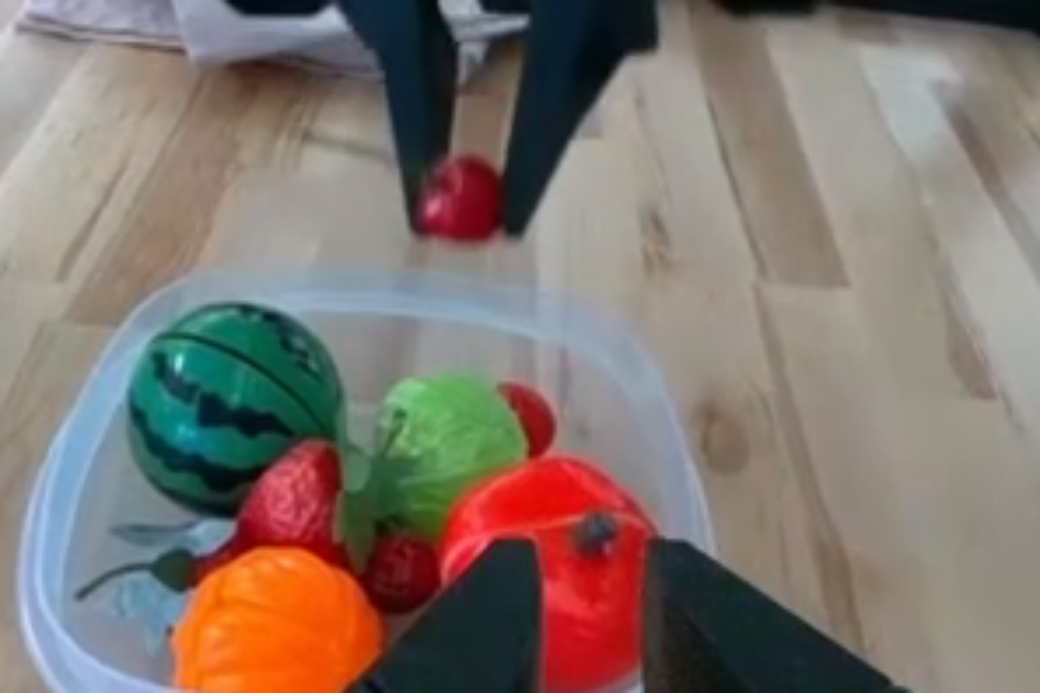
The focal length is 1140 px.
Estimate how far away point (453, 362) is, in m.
0.410
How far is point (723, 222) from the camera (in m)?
0.511
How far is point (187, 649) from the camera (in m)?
0.259
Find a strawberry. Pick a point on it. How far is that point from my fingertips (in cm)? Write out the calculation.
Where the fingertips would meet: at (611, 601), depth ≈ 11.0 cm
Strawberry: at (292, 495), depth ≈ 29.5 cm
Ahead = object depth − fingertip depth = 29.5 − 11.0 = 18.5 cm
Right of the fingertips ≈ -6.6 cm
Down from the fingertips ≈ 0.5 cm
Straight-line distance = √(ahead² + right² + down²) = √(18.5² + (-6.6)² + 0.5²) = 19.6 cm
